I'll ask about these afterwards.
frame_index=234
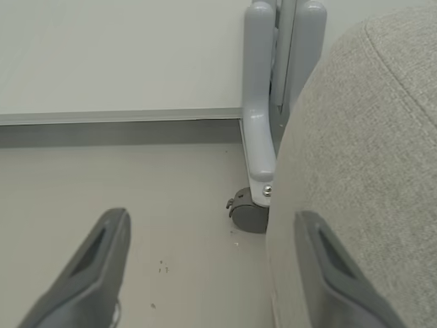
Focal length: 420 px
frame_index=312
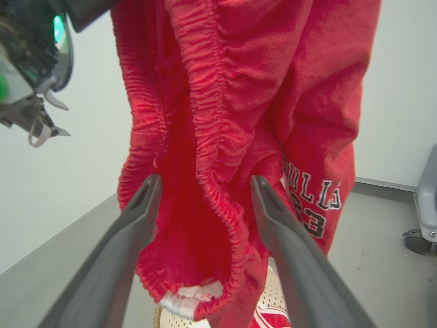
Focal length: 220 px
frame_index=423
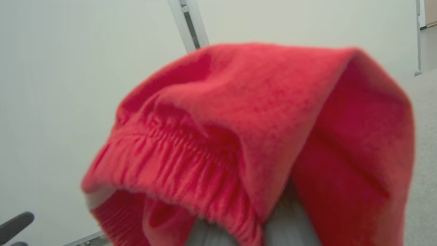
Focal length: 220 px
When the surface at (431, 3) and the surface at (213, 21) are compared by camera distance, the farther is the surface at (431, 3).
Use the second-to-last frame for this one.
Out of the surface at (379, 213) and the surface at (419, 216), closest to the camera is the surface at (419, 216).
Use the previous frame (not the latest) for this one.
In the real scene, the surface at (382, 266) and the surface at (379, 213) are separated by 19.2 cm, point to point.
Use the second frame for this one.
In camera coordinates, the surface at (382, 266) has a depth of 57.9 cm.
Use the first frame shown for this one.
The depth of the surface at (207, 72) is 61.0 cm.
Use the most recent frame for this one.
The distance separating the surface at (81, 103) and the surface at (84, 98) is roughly 1.7 cm.
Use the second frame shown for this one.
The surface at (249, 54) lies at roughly 9.3 cm from the camera.
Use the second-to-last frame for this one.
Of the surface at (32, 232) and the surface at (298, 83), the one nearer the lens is the surface at (298, 83).
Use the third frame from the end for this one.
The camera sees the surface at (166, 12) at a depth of 55.5 cm.
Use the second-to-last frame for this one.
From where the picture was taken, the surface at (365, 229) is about 67.9 cm away.
